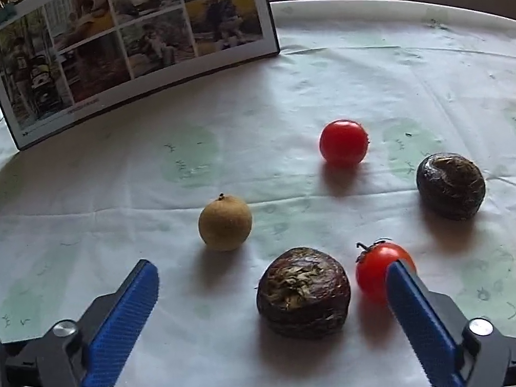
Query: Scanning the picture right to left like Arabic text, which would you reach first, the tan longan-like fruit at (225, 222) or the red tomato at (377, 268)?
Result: the red tomato
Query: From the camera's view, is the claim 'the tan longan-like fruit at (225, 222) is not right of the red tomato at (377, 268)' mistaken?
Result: no
